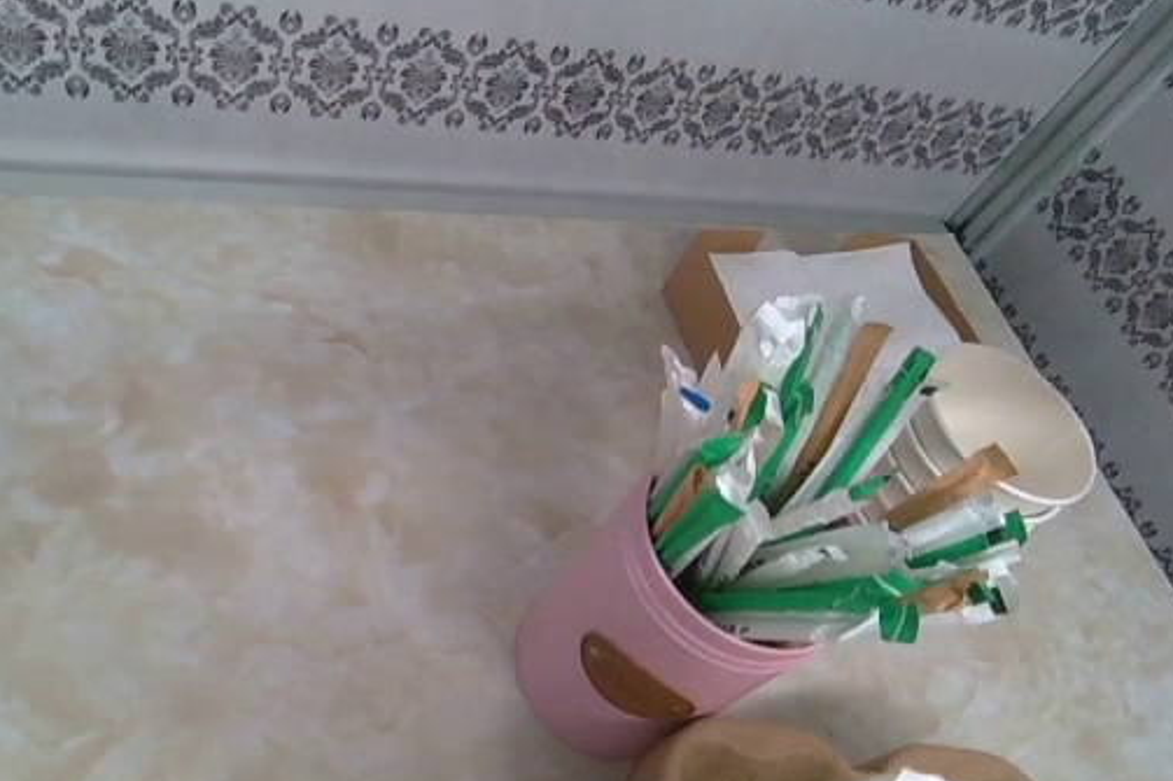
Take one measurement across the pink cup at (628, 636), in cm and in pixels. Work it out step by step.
Actual size: about 9.2 cm
Edges: (562, 573), (711, 715)
Apparent size = sqrt((711 - 562)^2 + (715 - 573)^2) = 206 px
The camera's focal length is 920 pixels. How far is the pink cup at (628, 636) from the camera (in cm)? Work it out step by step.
Distance from the camera = focal length * actual size / apparent size = 920 * 9.2 / 206 = 41.1 cm
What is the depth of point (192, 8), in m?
0.514
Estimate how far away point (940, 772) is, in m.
0.438
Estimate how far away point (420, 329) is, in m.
0.583
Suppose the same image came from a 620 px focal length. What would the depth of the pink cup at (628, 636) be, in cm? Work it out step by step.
Distance from the camera = focal length * actual size / apparent size = 620 * 9.2 / 206 = 27.7 cm
